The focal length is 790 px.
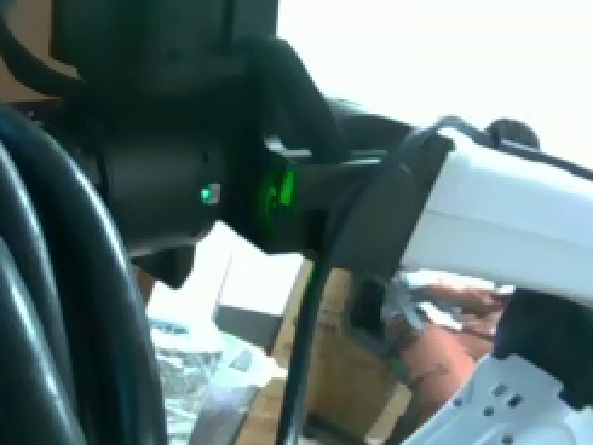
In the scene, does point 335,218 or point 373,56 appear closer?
point 335,218

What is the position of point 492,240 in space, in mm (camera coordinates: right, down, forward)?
(80, 8, 362)

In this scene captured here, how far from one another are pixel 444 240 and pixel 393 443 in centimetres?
274.2

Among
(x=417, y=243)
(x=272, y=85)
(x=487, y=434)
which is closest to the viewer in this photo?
(x=272, y=85)

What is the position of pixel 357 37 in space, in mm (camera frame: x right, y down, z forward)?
(180, -602, 2685)

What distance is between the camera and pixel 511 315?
1.567ft

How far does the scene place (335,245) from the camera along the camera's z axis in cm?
28.5

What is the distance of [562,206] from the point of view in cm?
38.1

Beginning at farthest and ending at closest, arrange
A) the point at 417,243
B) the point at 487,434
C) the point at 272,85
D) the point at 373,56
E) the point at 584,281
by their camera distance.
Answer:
the point at 373,56
the point at 487,434
the point at 584,281
the point at 417,243
the point at 272,85

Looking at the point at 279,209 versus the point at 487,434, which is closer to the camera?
the point at 279,209

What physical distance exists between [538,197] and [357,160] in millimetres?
119

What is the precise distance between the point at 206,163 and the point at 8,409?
206mm

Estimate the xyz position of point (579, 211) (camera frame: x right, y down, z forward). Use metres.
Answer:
(0.123, -0.004, 0.390)

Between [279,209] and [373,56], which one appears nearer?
[279,209]

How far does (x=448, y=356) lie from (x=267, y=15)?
237.1cm

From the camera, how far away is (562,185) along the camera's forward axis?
380mm

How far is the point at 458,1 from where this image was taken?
2.776m

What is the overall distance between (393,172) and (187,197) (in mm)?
77

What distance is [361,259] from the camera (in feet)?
0.992

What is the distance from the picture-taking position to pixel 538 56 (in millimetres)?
2928

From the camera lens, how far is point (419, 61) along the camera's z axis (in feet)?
9.126

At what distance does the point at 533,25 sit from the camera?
2.893 metres

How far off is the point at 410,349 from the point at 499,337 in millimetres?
2099
